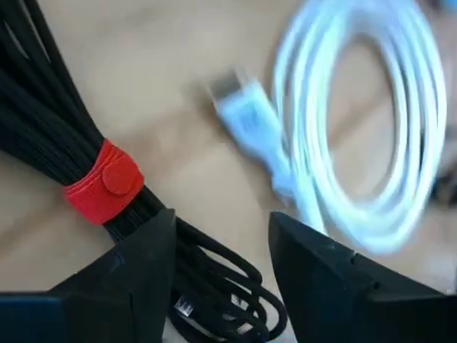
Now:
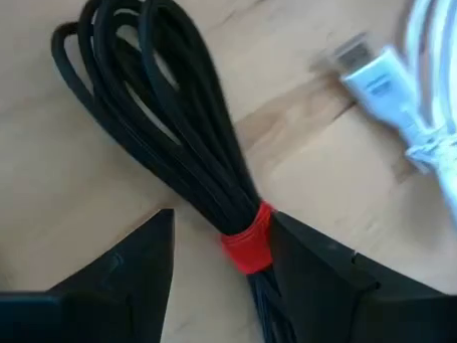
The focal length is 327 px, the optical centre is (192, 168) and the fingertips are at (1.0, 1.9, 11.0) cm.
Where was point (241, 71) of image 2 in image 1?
[116, 87]
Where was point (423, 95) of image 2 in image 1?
[286, 133]
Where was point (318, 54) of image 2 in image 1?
[195, 82]
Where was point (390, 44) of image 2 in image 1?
[259, 83]
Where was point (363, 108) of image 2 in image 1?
[235, 139]
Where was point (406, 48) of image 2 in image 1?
[274, 90]
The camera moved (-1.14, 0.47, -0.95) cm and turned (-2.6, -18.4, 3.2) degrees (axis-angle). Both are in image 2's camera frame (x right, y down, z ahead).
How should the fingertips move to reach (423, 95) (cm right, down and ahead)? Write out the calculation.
Match in image 1: (286, 133)
Lens distortion: small
With the camera's turn undone = (286, 133) rotated by (2.6, 18.4, -3.2) degrees = (414, 101)
Parallax in x = 414 − 423 = -9 px, too small to triangulate
Estimated depth ≈ 13.6 cm
Right of the camera = (x − centre x) × depth / focal length = (423 − 192) × 13.6 / 327 = 9.6 cm
Down from the camera = (y − centre y) × depth / focal length = (95 − 168) × 13.6 / 327 = -3.0 cm
From the fingertips = (right, down, depth) − fingertips = (9.6, -3.0, 13.6) − (1.0, 1.9, 11.0) = (8.6, -4.9, 2.6) cm
Would the fingertips close on that exact spot? no
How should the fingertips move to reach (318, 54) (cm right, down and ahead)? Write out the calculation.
Match in image 1: (195, 82)
Lens distortion: small, but the parallax is too slight for a reliable depth
Estimated depth ≈ 13.6 cm
Right of the camera = (x − centre x) × depth / focal length = (318 − 192) × 13.6 / 327 = 5.2 cm
Down from the camera = (y − centre y) × depth / focal length = (54 − 168) × 13.6 / 327 = -4.7 cm
From the fingertips = (right, down, depth) − fingertips = (5.2, -4.7, 13.6) − (1.0, 1.9, 11.0) = (4.2, -6.6, 2.6) cm
Would the fingertips close on that exact spot? no
